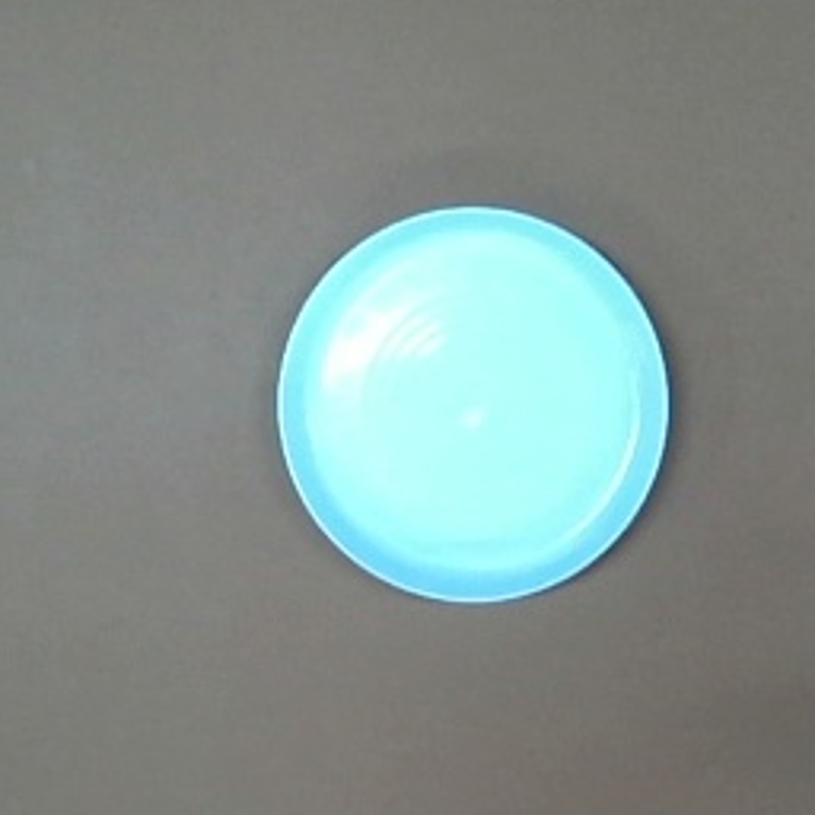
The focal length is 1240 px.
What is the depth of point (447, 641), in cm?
61.8
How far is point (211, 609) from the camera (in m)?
0.623
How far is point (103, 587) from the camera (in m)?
0.625
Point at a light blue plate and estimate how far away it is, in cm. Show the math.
Position in the image: (475, 377)
Endpoints: (474, 208), (474, 600)
Span in pixels = 600 - 208 = 392 px
Actual span ≈ 18.5 cm
Distance from the camera = focal length · actual span / span in pixels = 1240 · 18.5 / 392 = 58.5 cm
